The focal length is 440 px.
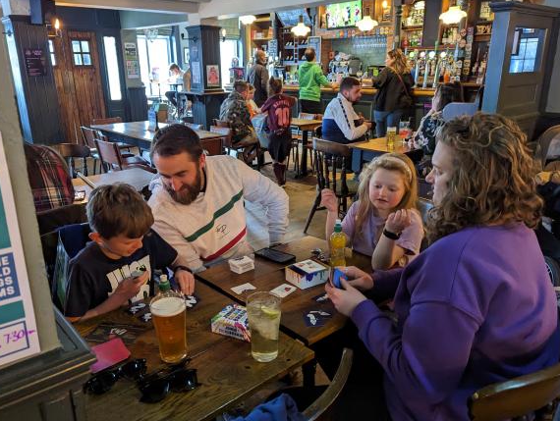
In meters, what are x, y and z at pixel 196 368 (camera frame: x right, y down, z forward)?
(-0.22, 0.43, 1.19)

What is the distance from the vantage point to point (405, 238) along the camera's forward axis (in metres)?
1.86

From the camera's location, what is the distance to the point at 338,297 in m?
1.42

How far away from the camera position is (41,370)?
70 centimetres

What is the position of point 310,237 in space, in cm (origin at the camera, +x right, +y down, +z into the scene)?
(15, 14, 216)

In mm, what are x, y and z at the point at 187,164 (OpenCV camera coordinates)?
(-398, -198, 1876)

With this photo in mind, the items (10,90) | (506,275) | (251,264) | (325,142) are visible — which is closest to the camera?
(10,90)

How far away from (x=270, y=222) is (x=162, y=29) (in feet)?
38.3

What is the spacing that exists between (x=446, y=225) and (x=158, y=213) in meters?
1.21

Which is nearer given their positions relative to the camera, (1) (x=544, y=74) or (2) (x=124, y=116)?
(1) (x=544, y=74)

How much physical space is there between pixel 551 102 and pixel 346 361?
4.67m

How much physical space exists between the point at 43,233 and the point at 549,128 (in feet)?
14.3

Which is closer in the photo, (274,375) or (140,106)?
(274,375)

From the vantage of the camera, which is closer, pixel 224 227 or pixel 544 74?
pixel 224 227

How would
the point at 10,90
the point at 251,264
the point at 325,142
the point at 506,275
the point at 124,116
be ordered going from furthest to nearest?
1. the point at 124,116
2. the point at 325,142
3. the point at 251,264
4. the point at 506,275
5. the point at 10,90

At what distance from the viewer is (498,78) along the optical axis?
4012mm

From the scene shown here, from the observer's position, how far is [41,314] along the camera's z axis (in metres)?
0.71

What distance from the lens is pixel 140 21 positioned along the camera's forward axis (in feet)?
31.4

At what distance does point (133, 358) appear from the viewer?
1.23 m

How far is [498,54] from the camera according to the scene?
3.93 m

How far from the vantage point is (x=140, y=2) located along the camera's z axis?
25.9 feet

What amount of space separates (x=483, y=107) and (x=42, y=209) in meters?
3.88

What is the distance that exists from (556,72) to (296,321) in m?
4.48
